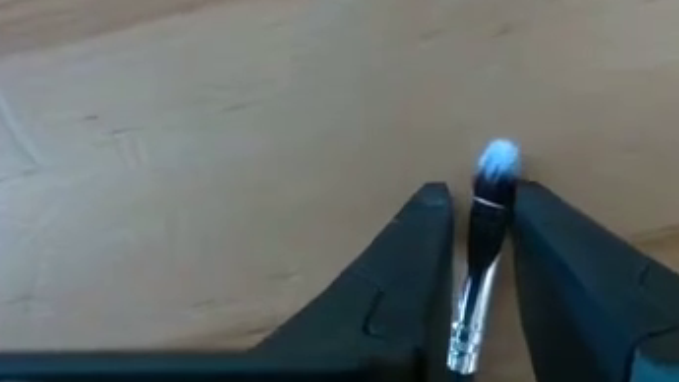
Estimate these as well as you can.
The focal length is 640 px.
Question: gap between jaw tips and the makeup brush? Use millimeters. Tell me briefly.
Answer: Looks like 8 mm.

